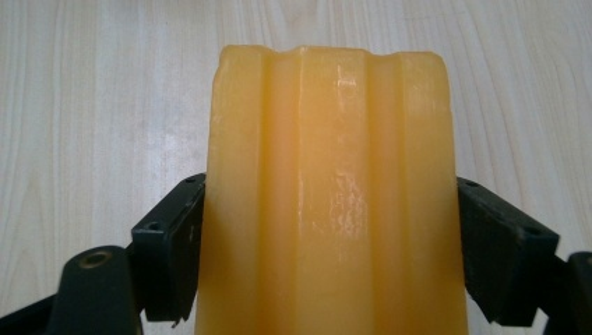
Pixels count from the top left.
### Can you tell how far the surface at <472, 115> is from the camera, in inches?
7.9

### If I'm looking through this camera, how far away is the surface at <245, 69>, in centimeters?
8.6

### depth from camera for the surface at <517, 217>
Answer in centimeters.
6.9

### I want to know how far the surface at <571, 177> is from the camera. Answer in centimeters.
19.2

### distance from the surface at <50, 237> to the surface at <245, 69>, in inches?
7.0

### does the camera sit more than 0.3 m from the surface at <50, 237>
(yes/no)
no

